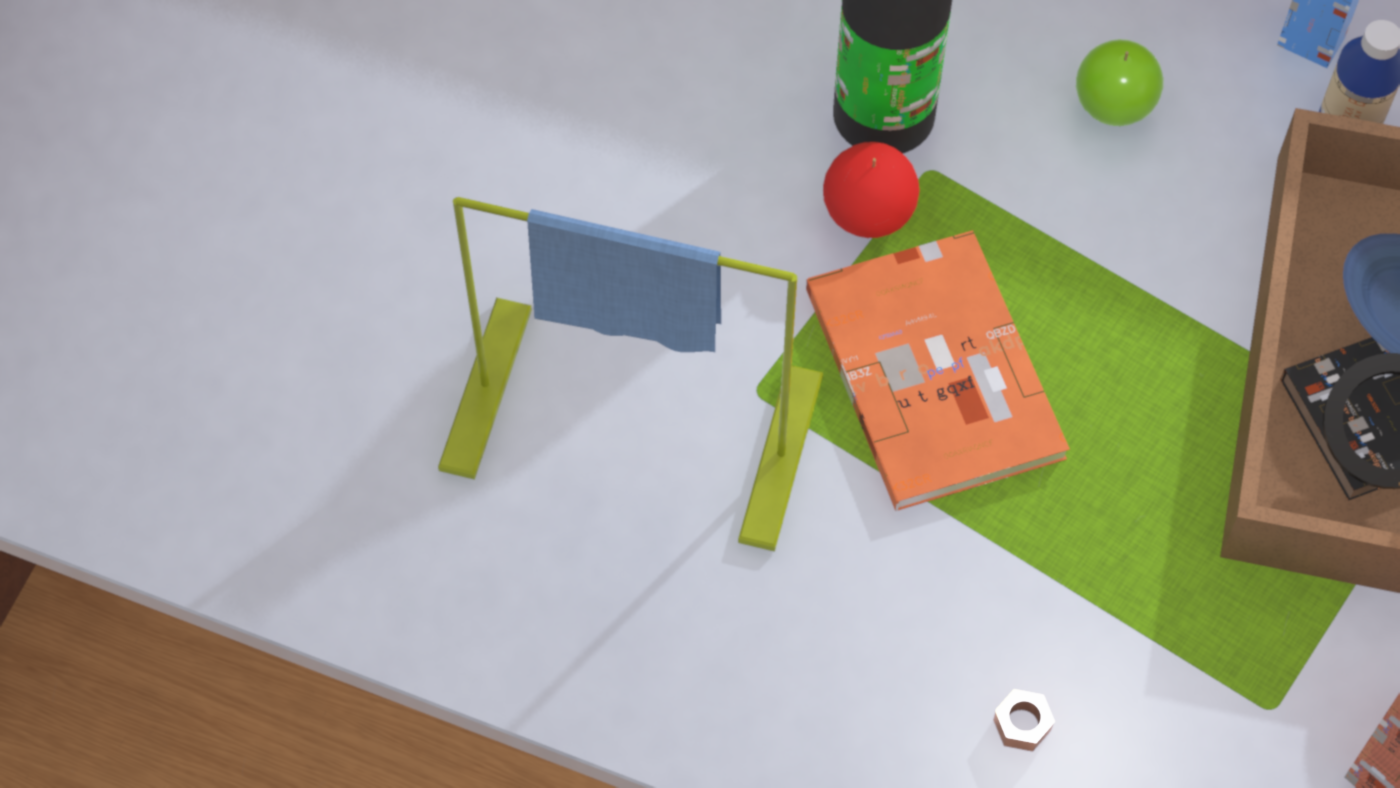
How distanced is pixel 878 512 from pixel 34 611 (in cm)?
115.3

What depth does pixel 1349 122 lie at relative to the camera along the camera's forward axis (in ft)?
7.041

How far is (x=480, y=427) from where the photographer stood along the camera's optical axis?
2.086m

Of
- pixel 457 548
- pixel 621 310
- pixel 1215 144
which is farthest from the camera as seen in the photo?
pixel 1215 144

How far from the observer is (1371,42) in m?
2.121

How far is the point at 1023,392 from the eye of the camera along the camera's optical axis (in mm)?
2093

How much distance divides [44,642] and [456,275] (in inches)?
35.05

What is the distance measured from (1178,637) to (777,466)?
1.109 ft

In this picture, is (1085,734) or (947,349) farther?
(947,349)

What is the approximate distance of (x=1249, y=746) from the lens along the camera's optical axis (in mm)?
1975

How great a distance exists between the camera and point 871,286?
213.9 cm

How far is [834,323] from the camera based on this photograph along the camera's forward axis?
212.3 centimetres

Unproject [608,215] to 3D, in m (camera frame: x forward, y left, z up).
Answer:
(2.192, 0.077, 0.150)

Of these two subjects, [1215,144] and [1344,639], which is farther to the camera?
[1215,144]

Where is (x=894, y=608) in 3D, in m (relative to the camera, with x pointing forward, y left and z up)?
(2.027, -0.151, -0.166)

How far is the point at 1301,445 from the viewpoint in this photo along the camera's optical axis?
2.089 meters

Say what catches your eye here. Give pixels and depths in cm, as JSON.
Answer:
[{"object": "book", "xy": [936, 370], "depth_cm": 210.3}, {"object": "bottle", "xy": [1366, 75], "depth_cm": 214.1}]

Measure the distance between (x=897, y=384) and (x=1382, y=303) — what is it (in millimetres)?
394
